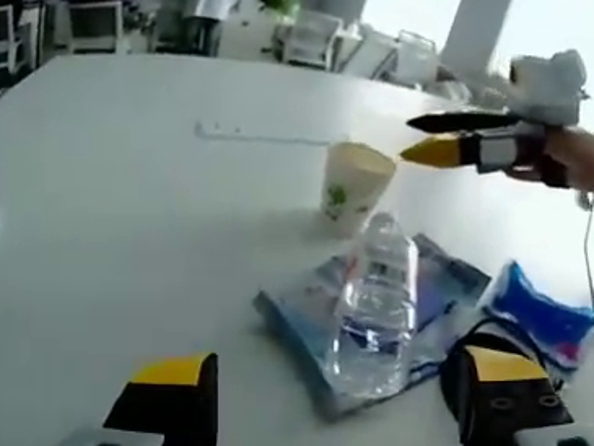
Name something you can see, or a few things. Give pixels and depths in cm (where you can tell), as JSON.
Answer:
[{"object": "white table", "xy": [100, 231], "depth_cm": 29.0}, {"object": "windows", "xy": [588, 20]}]

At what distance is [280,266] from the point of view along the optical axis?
1.018 feet

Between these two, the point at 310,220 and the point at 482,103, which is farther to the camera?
the point at 482,103

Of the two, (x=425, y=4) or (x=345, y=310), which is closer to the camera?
(x=345, y=310)

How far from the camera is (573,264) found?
423 mm

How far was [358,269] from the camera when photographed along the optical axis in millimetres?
237

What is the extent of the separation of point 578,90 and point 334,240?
11.41 inches

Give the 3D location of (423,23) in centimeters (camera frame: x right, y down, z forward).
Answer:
(130.0, -210.0, 301.6)

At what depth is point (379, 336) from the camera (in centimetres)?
20.8

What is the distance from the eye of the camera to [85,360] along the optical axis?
19.1cm

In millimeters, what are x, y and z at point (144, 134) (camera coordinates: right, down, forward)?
(-229, -128, 464)

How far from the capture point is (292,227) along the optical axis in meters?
0.362

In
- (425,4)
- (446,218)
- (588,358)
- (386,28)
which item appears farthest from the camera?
(386,28)

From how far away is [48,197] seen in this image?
306 millimetres

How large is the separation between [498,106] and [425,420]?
2528 mm

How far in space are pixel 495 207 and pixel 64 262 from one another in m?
0.607

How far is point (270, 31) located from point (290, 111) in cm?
278.0

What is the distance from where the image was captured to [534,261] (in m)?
0.406
